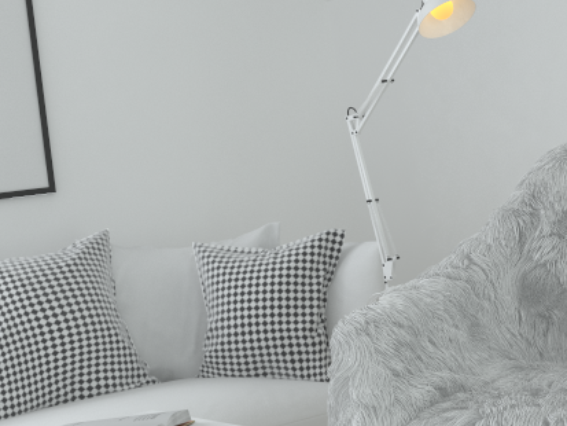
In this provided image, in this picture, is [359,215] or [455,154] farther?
[359,215]

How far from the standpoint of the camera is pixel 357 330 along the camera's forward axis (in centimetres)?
242

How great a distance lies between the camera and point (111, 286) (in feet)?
11.6

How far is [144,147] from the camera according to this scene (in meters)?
4.10

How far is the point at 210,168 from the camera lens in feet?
13.9

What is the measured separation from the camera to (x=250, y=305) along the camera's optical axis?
3.33m

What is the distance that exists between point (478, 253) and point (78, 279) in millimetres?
1220

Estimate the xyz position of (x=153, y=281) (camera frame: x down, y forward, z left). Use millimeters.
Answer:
(194, 3565, 375)

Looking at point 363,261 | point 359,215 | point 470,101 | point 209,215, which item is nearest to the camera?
point 363,261

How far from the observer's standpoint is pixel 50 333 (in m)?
3.28

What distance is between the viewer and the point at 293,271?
3342mm

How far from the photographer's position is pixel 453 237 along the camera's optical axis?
405 centimetres

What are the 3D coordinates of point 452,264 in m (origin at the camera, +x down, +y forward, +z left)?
(0.11, 2.70, -0.37)

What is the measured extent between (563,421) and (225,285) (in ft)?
4.68

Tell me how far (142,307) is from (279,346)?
0.46 meters

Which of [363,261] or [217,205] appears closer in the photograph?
[363,261]

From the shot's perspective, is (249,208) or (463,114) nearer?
(463,114)

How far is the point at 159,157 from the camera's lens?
413 cm

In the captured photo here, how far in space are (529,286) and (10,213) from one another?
1.83 m

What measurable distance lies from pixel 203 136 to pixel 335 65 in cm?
62

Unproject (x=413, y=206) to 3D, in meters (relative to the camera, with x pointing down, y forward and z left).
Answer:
(-0.02, 4.22, -0.45)

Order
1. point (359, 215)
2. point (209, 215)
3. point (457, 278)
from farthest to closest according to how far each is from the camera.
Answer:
point (359, 215)
point (209, 215)
point (457, 278)

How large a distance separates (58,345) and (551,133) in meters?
1.54
